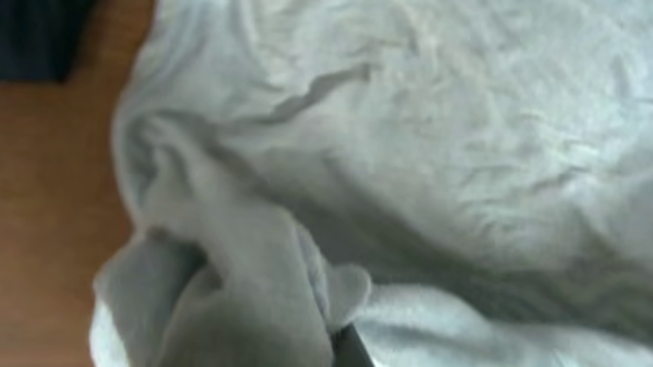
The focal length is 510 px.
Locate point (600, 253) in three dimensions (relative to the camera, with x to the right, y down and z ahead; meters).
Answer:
(0.170, 0.043, 0.317)

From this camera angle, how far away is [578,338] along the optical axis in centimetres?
30.6

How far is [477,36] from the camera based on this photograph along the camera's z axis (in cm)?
30.0

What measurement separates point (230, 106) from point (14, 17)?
0.102 meters

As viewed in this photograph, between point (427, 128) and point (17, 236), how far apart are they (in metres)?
0.216

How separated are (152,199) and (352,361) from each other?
18.9 cm

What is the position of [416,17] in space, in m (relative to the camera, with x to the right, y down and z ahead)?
(0.052, -0.096, 0.290)

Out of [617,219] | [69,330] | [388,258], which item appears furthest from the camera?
[617,219]

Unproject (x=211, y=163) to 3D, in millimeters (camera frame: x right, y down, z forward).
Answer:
(-58, -10, 254)

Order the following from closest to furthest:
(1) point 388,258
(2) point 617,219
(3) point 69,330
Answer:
(3) point 69,330, (1) point 388,258, (2) point 617,219

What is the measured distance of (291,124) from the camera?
269 mm

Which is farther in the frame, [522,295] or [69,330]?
[522,295]

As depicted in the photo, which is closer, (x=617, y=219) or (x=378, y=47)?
(x=378, y=47)

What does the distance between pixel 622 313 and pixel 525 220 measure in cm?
8.9

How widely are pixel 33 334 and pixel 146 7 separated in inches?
6.57

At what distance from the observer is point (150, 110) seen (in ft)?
0.820

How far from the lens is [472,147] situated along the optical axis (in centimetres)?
29.7

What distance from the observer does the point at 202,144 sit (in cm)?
25.5

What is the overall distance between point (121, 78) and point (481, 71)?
0.202 m

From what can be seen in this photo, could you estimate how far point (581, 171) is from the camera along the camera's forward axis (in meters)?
0.316

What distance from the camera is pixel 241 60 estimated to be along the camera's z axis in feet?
0.861

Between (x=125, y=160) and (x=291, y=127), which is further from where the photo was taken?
(x=291, y=127)

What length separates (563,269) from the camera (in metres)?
0.310
